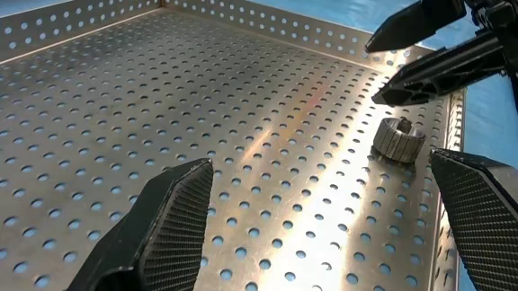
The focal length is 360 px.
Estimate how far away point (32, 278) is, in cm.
16.0
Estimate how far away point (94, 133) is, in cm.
24.1
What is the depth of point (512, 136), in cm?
30.6
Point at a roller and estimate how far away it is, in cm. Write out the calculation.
Location: (398, 139)
Edge pixels: (377, 128), (420, 149)
Size in the image = sqrt((420 - 377)^2 + (149 - 128)^2) = 48 px
Physical size ≈ 3.3 cm
Distance from the camera = focal length * physical size / size in the image = 360 * 3.3 / 48 = 24.8 cm
